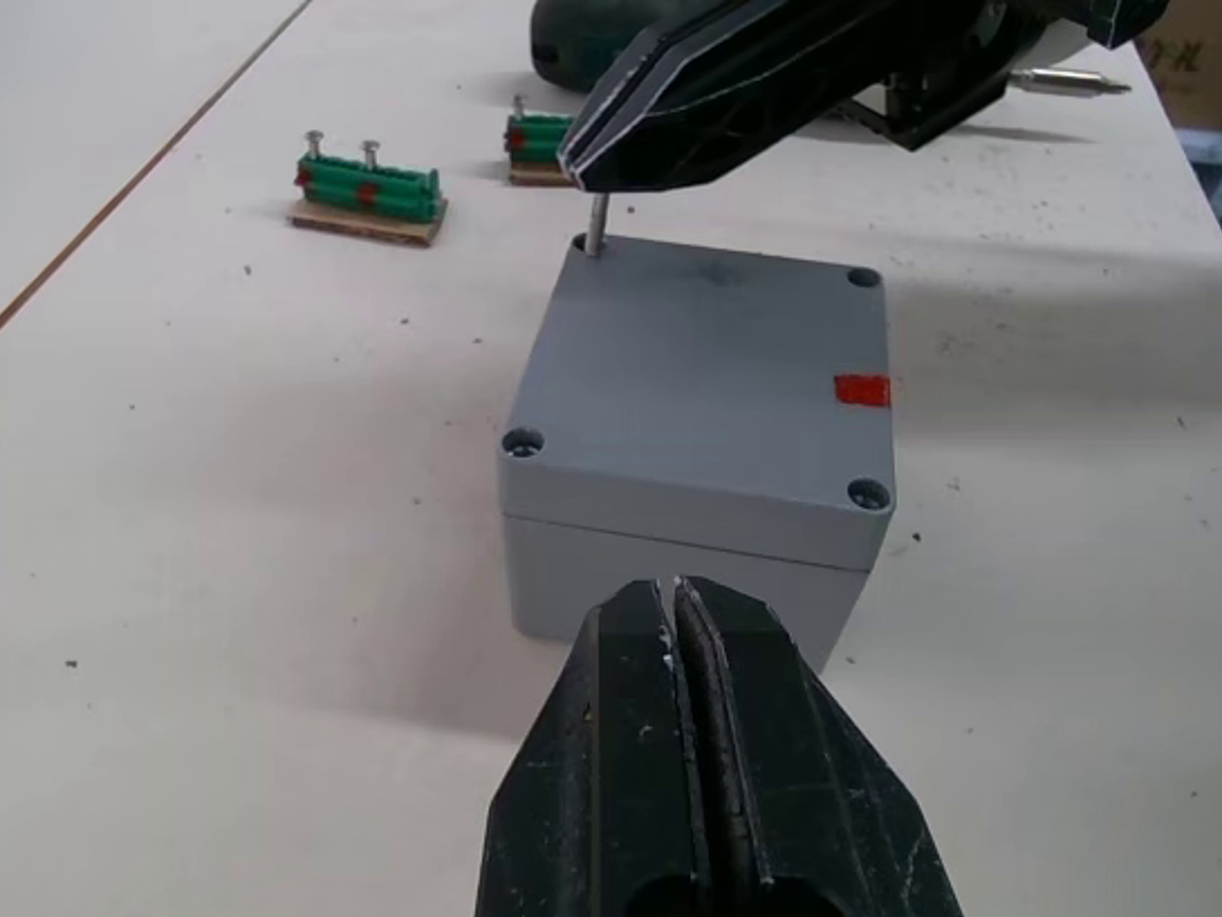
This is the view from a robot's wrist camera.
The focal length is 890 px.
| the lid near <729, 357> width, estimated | 2.6 inches |
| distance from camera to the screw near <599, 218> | 7.2 inches |
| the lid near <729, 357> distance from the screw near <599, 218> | 1.7 inches |
